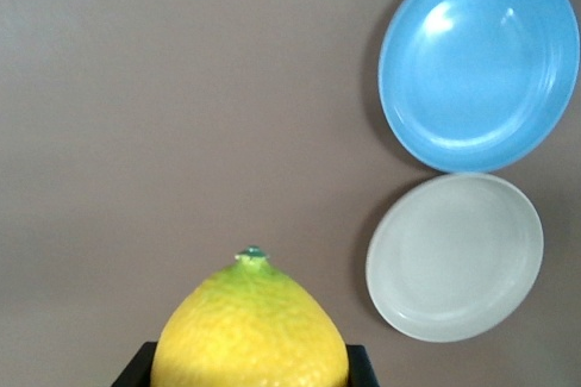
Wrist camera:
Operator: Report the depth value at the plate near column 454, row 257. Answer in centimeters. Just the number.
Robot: 50.6
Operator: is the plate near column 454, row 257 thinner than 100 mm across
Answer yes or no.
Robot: no
